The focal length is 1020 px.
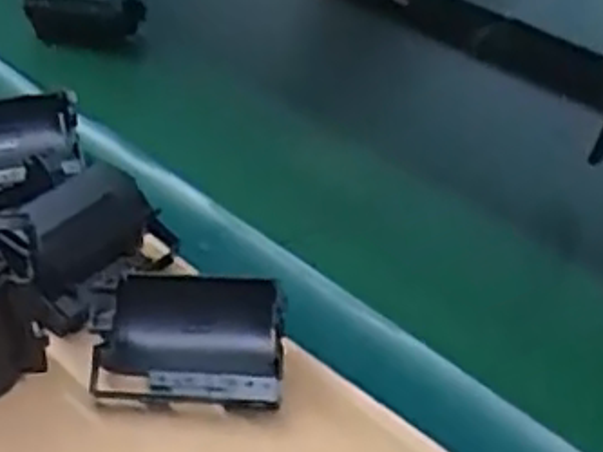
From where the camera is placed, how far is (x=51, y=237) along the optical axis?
0.398 m

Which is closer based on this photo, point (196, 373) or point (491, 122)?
point (196, 373)

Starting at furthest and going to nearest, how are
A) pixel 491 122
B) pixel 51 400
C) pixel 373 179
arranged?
pixel 373 179
pixel 491 122
pixel 51 400

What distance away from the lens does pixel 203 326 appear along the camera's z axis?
1.305 ft

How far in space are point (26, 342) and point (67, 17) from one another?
0.335 m

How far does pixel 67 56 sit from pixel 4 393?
0.358 metres

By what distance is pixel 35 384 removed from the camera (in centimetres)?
38.0

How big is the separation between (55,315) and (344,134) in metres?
0.407

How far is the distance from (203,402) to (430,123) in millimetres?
404

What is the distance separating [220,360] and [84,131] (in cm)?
17.3

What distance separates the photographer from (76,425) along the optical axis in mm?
365

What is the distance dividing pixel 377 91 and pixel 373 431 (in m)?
0.448

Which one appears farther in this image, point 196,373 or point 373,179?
point 373,179

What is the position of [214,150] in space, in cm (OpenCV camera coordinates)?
(-6.6, -5.5, 76.1)

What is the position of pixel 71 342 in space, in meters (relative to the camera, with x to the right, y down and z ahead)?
(-0.093, 0.047, 0.404)

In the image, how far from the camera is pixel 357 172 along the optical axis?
2.494 ft

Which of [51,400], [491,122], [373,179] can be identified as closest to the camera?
[51,400]

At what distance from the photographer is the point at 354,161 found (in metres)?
0.771

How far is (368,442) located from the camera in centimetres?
35.6

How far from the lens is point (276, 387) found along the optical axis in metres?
0.378

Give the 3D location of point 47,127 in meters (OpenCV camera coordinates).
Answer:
(-0.128, -0.050, 0.510)

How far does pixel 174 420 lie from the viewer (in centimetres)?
37.1
